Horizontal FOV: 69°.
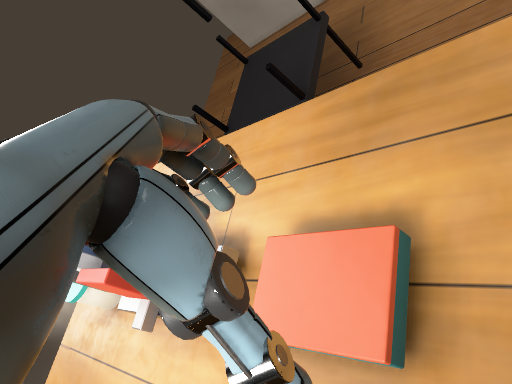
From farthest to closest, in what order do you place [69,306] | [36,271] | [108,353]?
[69,306] > [108,353] > [36,271]

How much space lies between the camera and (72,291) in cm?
63.5

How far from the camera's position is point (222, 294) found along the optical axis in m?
0.12

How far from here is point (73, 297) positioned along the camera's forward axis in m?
0.62

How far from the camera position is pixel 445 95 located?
0.36 meters

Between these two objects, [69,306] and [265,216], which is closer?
[265,216]

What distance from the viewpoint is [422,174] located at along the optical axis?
33.8 centimetres

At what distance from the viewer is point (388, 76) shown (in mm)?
422

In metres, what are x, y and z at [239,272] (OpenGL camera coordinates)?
(-0.006, -0.029, -0.134)

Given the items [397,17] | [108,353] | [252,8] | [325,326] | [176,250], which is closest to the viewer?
[176,250]

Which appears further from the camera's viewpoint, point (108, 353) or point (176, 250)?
point (108, 353)

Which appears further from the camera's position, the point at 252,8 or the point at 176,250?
the point at 252,8

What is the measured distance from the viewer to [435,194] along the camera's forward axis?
12.62 inches

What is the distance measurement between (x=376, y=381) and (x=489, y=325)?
0.305 ft

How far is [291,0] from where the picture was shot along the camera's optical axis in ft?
8.63

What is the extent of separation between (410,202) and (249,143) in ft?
0.96

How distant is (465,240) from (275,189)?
0.24m

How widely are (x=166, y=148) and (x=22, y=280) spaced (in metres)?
0.12

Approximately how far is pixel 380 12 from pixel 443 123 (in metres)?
2.04

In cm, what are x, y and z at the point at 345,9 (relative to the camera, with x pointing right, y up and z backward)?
(55.9, 114.1, -234.2)

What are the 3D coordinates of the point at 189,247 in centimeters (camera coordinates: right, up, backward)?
(-2.0, -1.6, -11.0)

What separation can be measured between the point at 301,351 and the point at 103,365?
1.326ft

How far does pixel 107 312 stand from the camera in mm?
673
